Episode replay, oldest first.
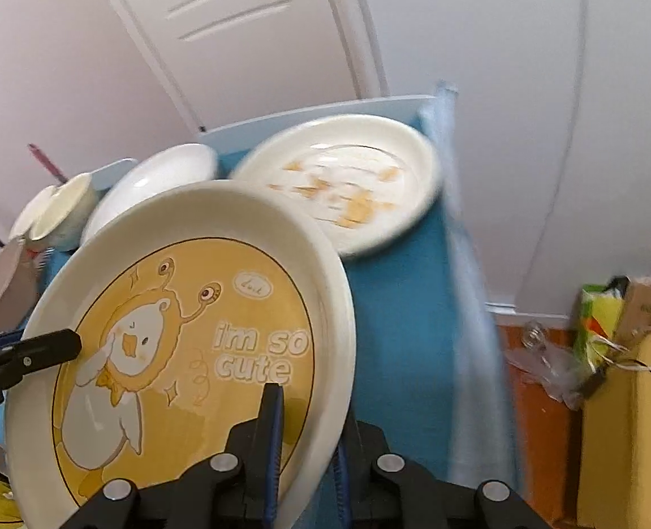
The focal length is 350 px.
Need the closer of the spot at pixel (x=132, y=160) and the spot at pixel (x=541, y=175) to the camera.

the spot at pixel (x=132, y=160)

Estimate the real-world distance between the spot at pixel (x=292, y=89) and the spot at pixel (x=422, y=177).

Roughly 1089 mm.

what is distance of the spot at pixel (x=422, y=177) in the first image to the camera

Depth: 229 mm.

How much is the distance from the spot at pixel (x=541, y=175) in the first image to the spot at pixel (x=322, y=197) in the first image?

My estimate is 412 mm.

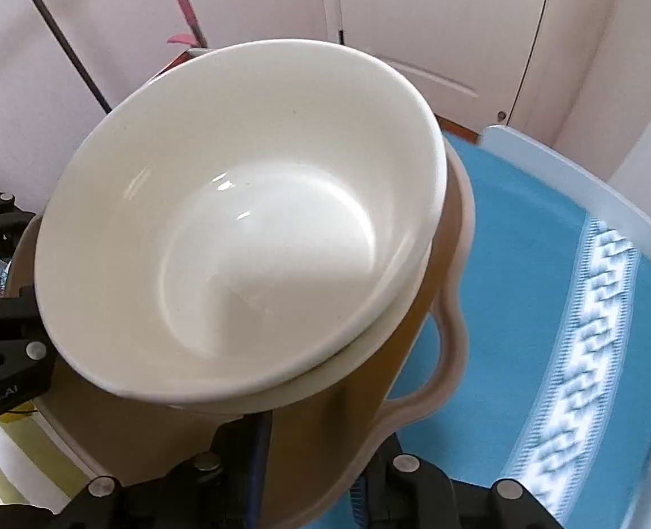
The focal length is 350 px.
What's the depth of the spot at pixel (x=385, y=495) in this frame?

Roughly 65 mm.

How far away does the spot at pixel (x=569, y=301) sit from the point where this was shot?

It's roughly 200 mm from the lens.

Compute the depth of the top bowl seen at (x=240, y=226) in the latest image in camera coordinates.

129 mm, roughly.

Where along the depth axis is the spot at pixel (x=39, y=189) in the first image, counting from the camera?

About 711 mm from the camera.

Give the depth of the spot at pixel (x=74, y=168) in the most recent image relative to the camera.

The depth is 100 mm.

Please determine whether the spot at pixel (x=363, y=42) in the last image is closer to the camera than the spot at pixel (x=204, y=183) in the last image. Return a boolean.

False

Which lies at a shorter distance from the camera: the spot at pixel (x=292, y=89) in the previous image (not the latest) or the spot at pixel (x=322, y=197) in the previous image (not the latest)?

The spot at pixel (x=322, y=197) in the previous image (not the latest).

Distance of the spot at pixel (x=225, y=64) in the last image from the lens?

The spot at pixel (x=225, y=64) in the last image sits about 110 mm away.

